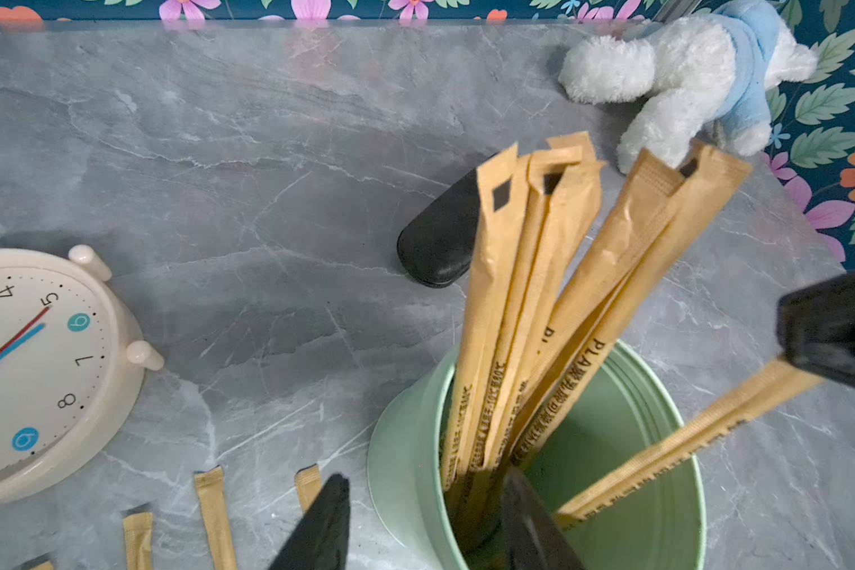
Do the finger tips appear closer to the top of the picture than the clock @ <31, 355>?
No.

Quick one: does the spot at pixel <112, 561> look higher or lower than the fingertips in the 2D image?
Lower.

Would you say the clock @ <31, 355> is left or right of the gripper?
Left.

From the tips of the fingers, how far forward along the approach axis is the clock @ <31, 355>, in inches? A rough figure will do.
4 in.

